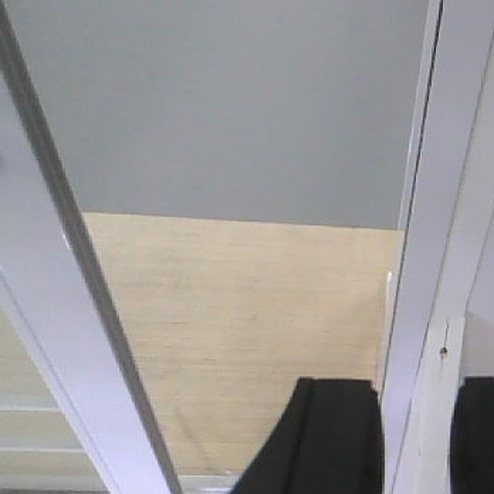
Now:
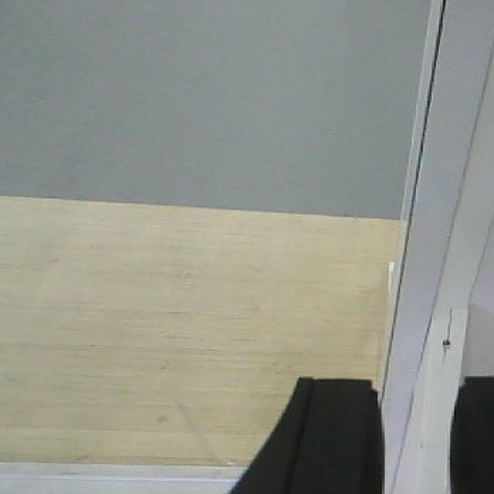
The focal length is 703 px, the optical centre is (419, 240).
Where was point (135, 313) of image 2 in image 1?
[134, 322]
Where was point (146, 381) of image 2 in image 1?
[145, 390]
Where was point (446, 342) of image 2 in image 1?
[443, 350]
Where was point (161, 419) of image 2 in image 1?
[159, 428]
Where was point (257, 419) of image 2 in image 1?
[256, 428]
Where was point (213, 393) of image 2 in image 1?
[212, 403]
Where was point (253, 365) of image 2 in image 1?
[252, 374]
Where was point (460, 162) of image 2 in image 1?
[457, 171]
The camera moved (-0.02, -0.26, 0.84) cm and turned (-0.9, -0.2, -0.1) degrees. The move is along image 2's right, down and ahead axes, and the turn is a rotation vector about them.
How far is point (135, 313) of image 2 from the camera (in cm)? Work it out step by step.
In image 1: (134, 322)
Lens distortion: small
Without the rotation = (134, 322) rotated by (0.9, 0.2, 0.1) degrees = (137, 310)
Disparity in y = 310 - 313 = -3 px, too small to triangulate
Depth: about 119.1 cm
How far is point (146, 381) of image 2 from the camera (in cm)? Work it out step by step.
In image 1: (145, 390)
Lens distortion: small
Without the rotation = (145, 390) rotated by (0.9, 0.2, 0.1) degrees = (148, 378)
Disparity in y = 378 - 381 = -3 px, too small to triangulate
Depth: about 110.9 cm
